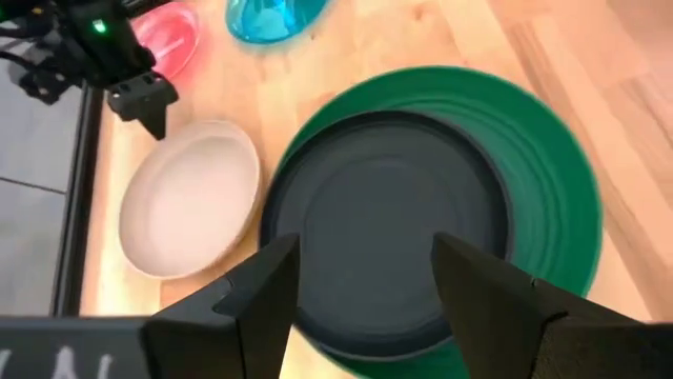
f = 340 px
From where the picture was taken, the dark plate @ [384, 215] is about 0.284 meters away.
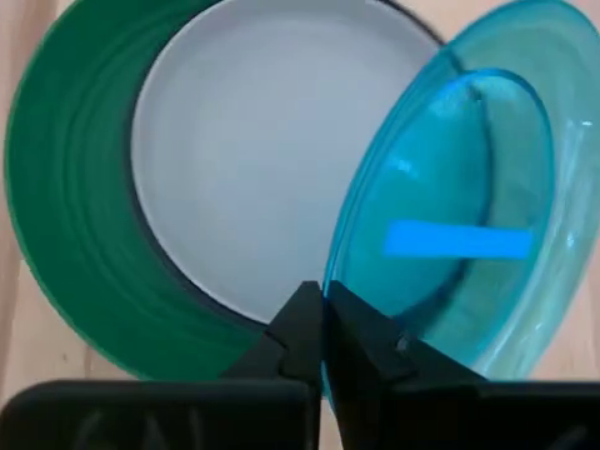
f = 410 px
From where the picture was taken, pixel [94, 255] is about 0.198 meters away.
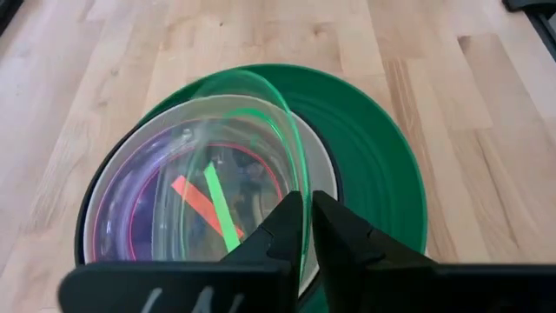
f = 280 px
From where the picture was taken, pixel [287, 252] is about 0.061 meters away.
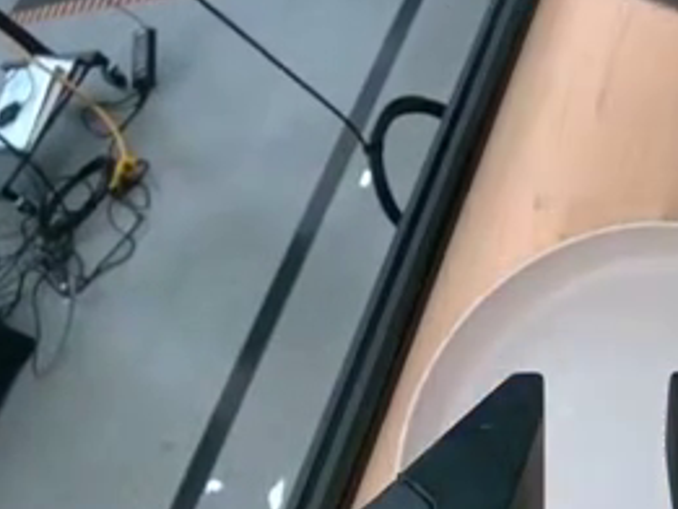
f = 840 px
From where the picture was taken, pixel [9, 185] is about 2.721 meters away.
